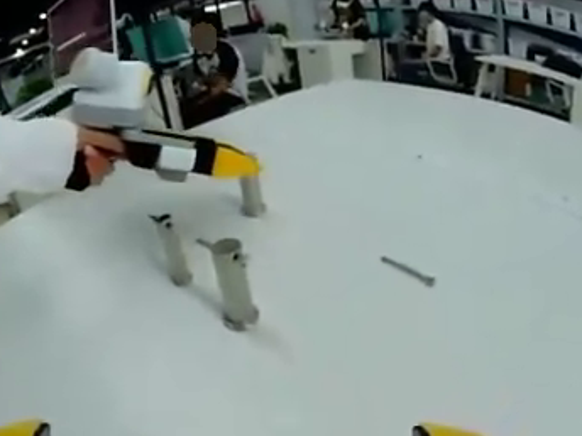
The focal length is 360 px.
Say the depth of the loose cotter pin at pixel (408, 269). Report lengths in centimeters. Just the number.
28.6
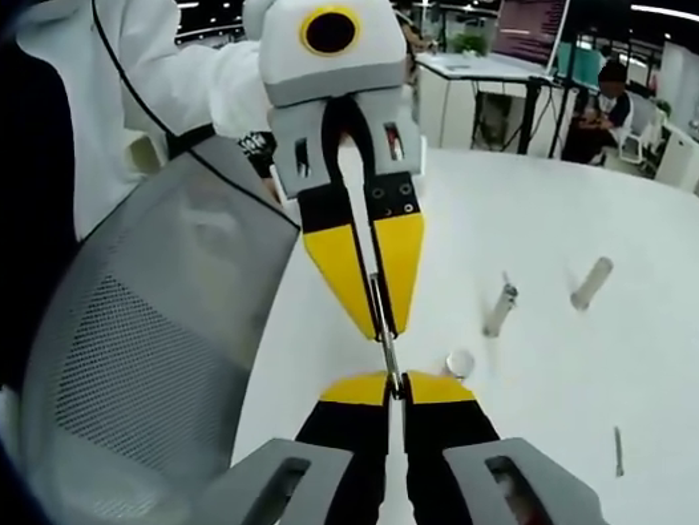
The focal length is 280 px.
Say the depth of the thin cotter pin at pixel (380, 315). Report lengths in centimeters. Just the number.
11.2
